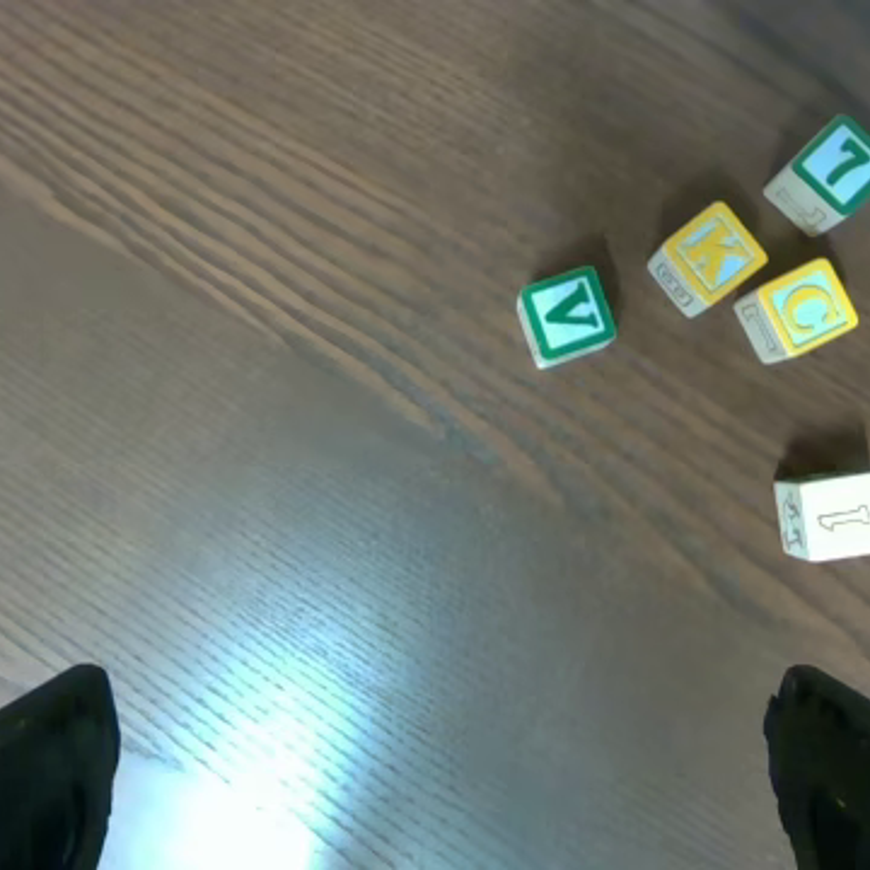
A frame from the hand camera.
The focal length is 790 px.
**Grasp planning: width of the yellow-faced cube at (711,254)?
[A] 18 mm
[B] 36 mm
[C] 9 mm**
B

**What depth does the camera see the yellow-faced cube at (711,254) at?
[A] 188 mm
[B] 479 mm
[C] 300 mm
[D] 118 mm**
C

